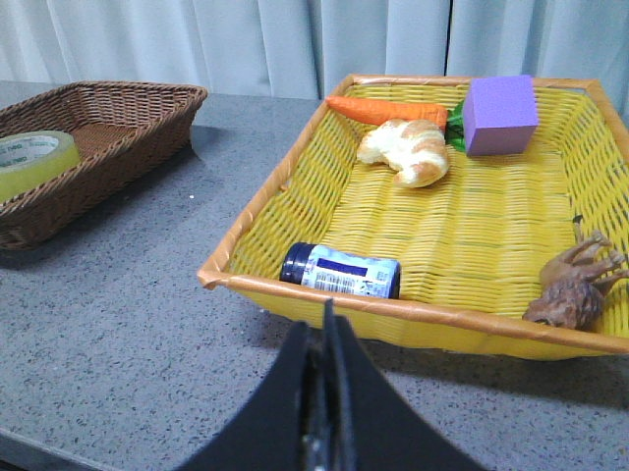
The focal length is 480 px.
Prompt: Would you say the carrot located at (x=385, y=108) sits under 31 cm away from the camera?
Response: no

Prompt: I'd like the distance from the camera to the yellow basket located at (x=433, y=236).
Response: 42.4 cm

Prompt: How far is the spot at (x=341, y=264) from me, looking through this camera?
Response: 33.1 cm

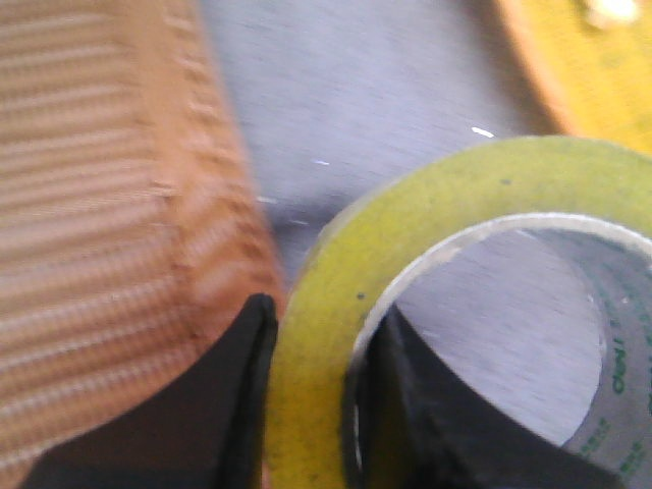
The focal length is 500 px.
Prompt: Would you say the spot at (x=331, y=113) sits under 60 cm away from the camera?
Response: yes

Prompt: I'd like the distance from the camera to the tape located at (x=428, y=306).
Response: 29.4 cm

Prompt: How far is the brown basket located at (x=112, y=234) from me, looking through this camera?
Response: 26.3 cm

